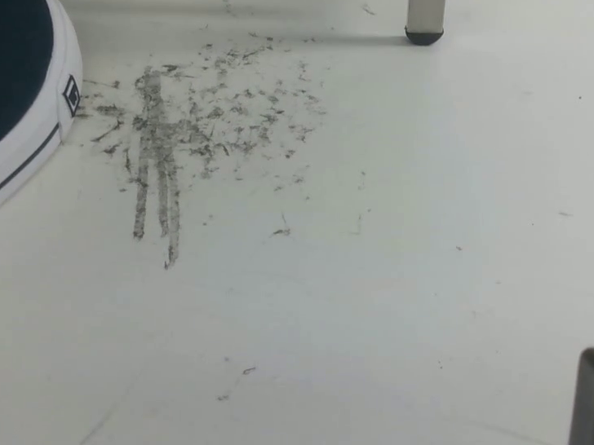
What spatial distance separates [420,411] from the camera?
246 mm

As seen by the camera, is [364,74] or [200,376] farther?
[364,74]

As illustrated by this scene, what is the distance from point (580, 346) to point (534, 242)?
53 millimetres

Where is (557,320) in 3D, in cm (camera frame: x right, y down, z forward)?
(9.8, 3.7, 27.3)

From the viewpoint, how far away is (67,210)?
1.062 feet

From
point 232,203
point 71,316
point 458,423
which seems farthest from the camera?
point 232,203

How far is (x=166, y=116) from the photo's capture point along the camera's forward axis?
1.225 ft

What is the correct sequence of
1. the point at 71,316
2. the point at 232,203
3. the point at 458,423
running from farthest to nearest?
the point at 232,203 → the point at 71,316 → the point at 458,423

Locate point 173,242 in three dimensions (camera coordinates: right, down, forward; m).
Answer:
(-0.051, 0.008, 0.307)

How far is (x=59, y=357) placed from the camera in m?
0.267

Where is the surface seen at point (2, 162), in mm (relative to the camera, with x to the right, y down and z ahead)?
(-123, -25, 318)

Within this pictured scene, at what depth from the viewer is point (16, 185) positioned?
335mm

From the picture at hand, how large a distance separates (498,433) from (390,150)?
0.153 meters

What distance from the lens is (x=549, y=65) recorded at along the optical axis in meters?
0.401

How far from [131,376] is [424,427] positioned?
4.01 inches

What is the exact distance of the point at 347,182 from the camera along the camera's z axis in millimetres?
333

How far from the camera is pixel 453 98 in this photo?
1.247 feet

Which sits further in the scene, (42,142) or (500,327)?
(42,142)

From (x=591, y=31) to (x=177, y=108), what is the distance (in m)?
0.243

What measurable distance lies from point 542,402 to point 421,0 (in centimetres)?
22.9

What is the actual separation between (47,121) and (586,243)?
241 mm

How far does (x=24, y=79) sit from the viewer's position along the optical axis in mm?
334

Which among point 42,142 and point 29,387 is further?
point 42,142
